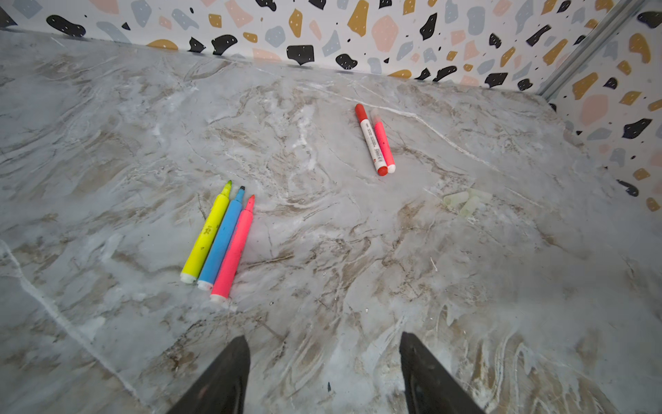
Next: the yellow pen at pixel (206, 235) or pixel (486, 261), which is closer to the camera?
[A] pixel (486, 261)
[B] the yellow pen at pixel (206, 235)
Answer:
B
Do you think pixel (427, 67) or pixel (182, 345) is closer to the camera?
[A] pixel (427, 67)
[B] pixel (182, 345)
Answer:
B
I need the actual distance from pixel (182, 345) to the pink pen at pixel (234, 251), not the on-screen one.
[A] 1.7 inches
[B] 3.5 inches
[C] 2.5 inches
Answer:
B
